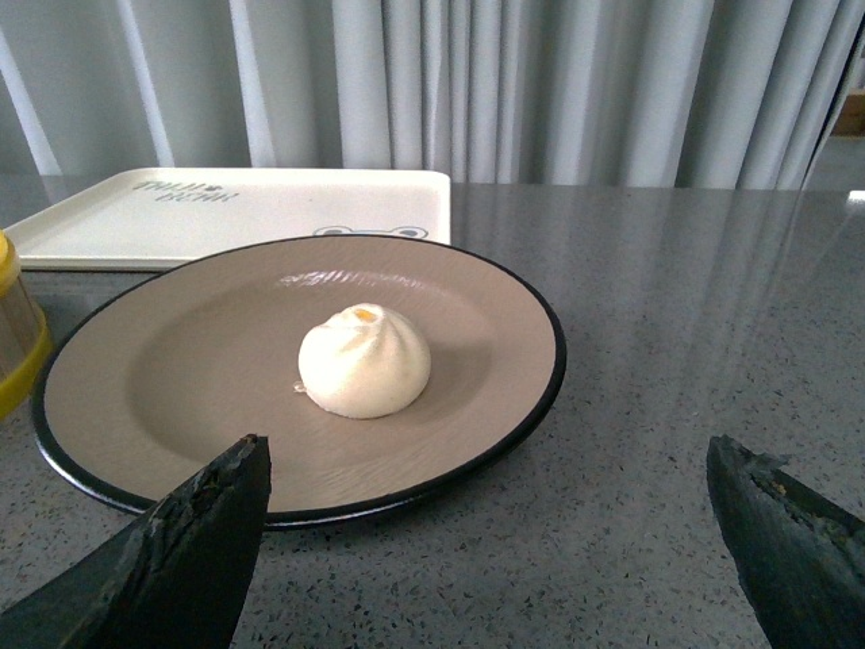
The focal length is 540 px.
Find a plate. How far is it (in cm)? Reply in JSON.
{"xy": [181, 368], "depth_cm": 27.2}
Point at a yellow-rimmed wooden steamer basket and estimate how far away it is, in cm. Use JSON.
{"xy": [25, 341], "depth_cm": 29.0}
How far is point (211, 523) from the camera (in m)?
0.077
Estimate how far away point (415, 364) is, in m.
0.241
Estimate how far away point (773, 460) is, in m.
0.247
